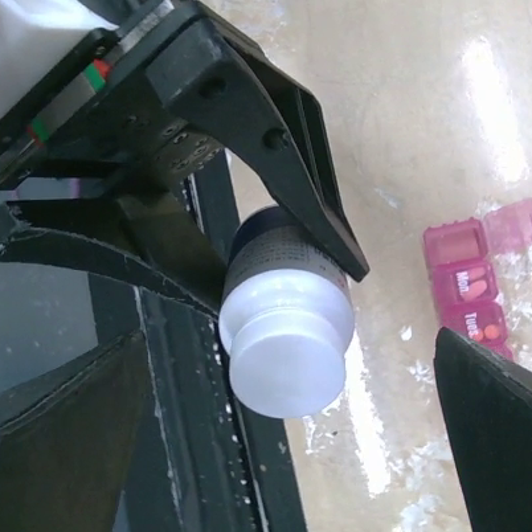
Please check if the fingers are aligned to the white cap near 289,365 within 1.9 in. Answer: Yep.
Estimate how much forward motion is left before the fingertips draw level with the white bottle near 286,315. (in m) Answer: 0.017
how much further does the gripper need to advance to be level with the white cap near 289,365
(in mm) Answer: 5
